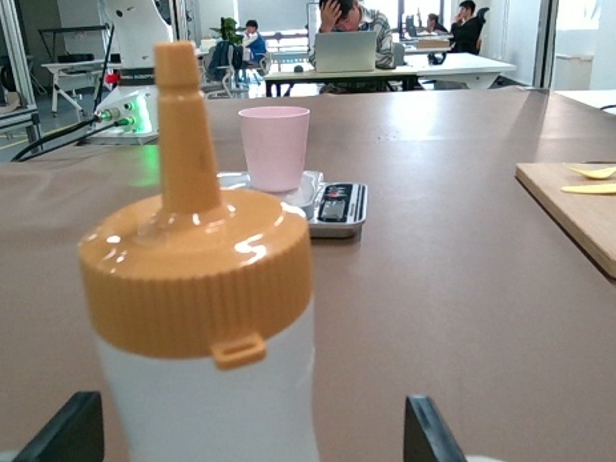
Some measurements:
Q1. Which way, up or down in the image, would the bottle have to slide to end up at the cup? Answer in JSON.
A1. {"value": "up"}

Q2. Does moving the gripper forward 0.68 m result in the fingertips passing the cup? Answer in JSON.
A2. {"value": true}

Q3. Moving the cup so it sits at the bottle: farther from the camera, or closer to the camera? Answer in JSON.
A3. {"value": "closer"}

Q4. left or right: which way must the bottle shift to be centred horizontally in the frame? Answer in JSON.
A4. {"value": "right"}

